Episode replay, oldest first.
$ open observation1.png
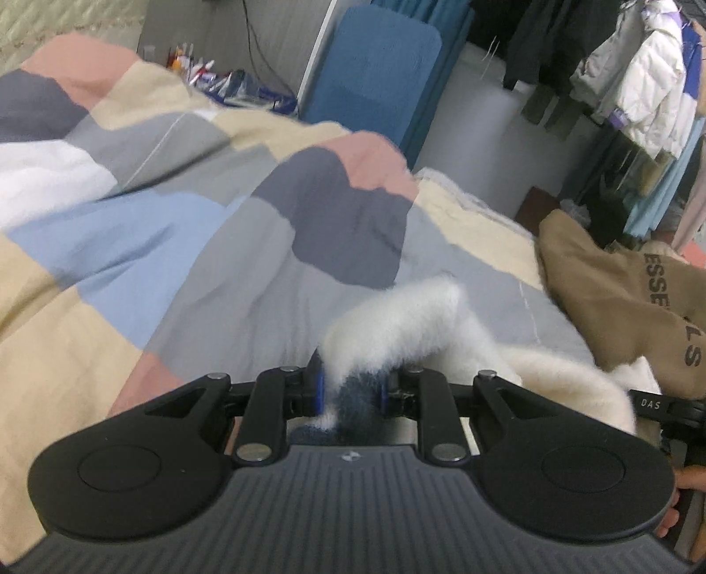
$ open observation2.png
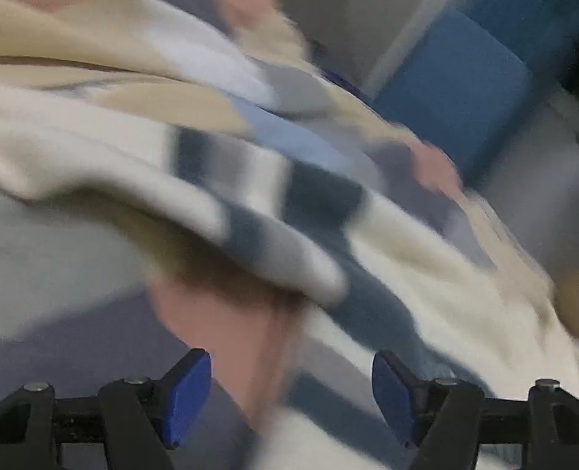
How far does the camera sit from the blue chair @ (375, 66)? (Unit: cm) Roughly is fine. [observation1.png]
97 cm
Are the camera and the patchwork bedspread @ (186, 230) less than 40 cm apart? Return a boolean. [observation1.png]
True
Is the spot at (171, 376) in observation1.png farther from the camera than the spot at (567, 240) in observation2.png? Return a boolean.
False
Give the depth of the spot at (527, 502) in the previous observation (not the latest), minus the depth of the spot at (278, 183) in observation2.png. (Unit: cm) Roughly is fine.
-35 cm
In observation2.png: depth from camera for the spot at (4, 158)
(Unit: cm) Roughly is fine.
23 cm
